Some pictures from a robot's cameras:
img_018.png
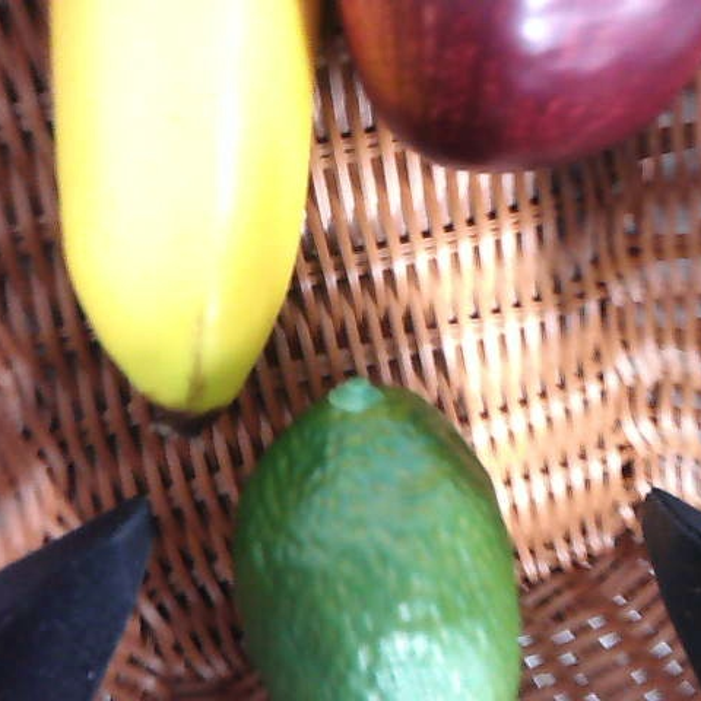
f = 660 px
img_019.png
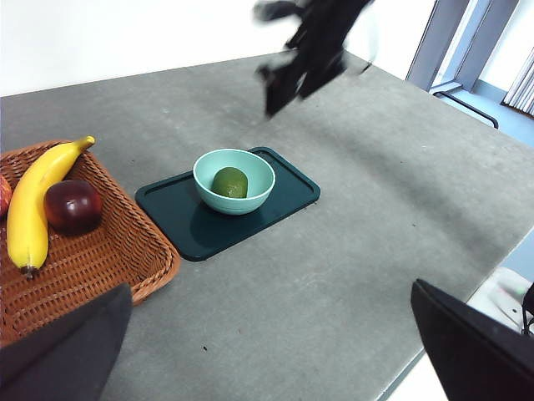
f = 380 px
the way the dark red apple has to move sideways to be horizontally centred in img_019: right.
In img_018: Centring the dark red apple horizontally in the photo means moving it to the left.
